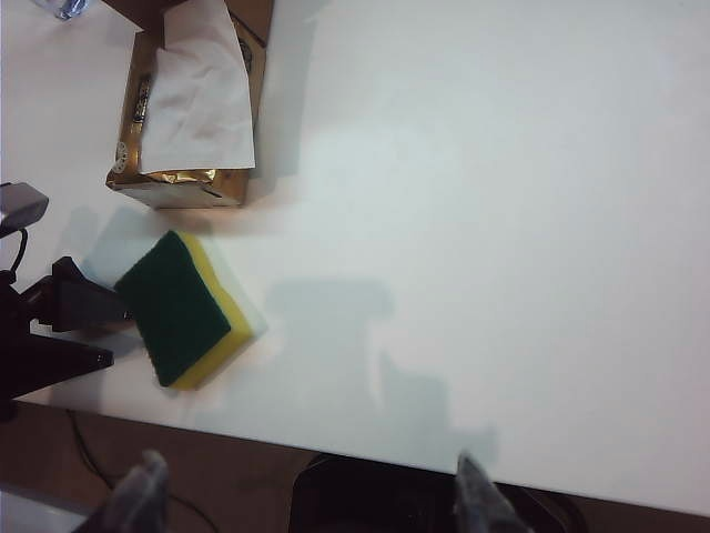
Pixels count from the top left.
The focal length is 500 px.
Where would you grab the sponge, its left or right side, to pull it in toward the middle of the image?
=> right
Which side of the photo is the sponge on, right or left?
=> left
